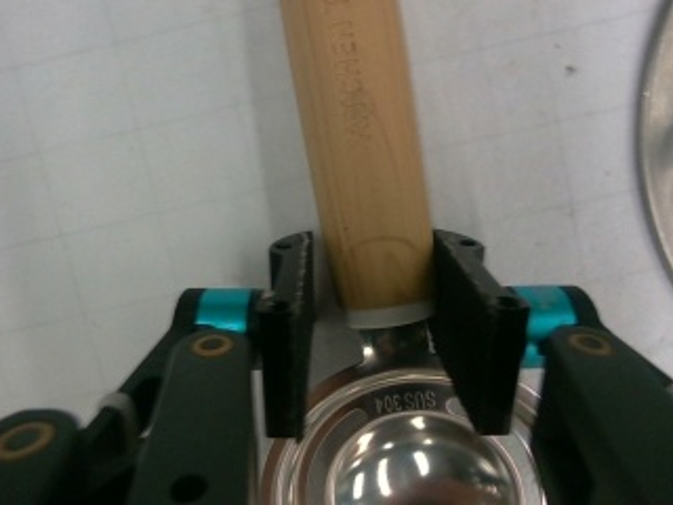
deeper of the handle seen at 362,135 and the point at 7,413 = The point at 7,413.
